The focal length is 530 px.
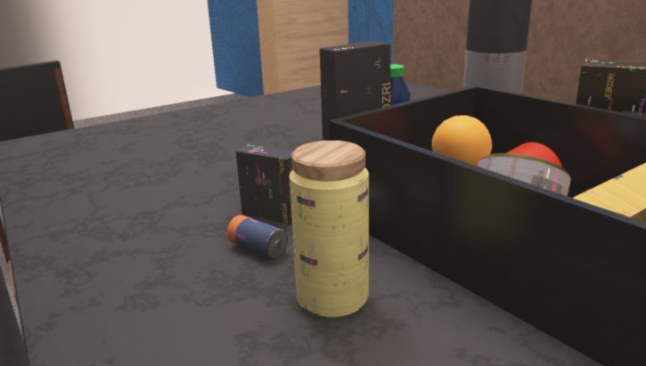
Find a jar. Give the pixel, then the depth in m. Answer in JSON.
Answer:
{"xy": [330, 227], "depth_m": 0.431}

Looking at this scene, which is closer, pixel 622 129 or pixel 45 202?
pixel 622 129

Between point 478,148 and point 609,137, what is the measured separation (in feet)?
0.54

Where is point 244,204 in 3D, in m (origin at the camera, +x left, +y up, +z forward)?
(0.098, -0.027, 0.662)

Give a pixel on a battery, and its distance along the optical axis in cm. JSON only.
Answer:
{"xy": [257, 237], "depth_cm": 55.9}

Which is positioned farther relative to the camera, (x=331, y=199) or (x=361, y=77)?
(x=361, y=77)

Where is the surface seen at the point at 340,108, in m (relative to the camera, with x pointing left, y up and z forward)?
(-0.025, 0.106, 0.757)

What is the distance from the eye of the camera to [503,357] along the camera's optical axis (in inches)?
16.62

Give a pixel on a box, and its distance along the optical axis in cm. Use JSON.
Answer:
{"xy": [265, 183], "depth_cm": 63.4}

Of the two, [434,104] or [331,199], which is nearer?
[331,199]

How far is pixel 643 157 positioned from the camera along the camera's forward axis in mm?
593

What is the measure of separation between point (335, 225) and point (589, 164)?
379 mm

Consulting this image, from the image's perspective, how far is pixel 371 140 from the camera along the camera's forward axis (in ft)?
1.86

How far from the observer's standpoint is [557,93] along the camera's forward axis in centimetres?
106.5

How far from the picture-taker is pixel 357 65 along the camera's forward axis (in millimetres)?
750

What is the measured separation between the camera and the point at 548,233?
420mm

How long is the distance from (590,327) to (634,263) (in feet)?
0.23

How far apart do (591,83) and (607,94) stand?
2.3cm

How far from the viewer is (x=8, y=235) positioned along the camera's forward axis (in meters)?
0.64

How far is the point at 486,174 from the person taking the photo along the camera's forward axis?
17.91 inches
